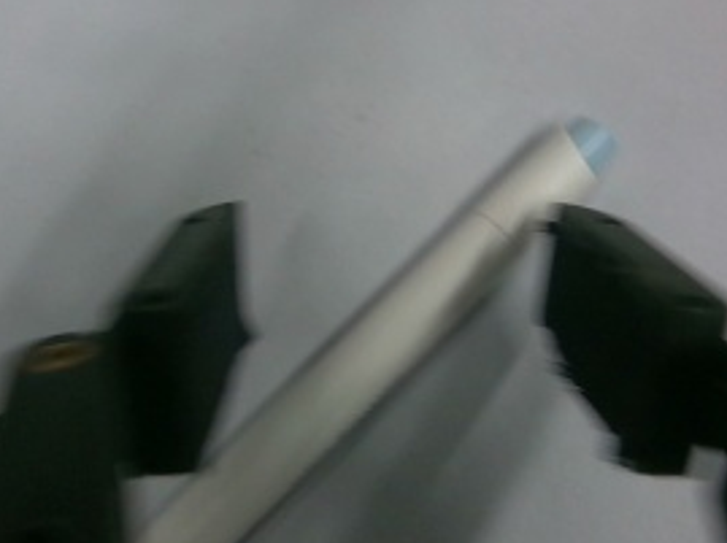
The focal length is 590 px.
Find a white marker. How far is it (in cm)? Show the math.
Location: (417, 309)
Endpoints: (351, 318), (404, 372)
Span in pixels = √((404 - 351)² + (372 - 318)²) = 76 px
Physical span ≈ 1.4 cm
Depth = focal length × physical span / span in pixels = 590 × 1.4 / 76 = 10.9 cm
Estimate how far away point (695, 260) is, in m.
0.117
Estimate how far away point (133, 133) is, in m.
0.123
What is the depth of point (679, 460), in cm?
6.8
